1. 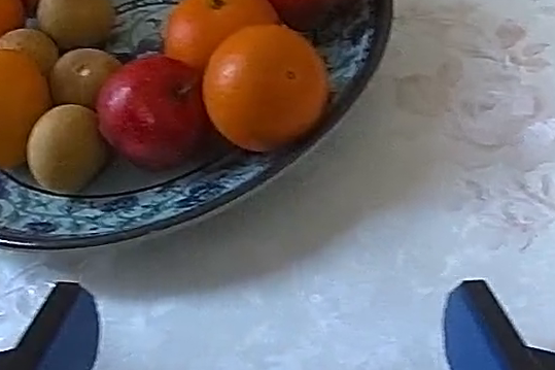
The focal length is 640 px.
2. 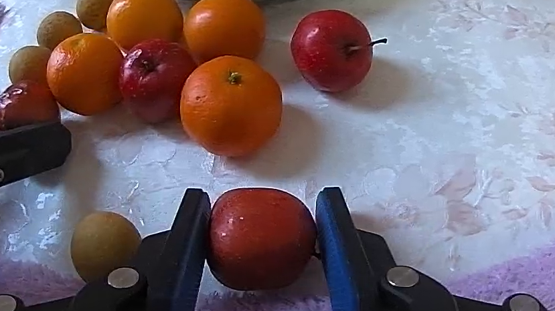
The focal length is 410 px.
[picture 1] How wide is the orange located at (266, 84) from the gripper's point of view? Probably around 3.1 cm.
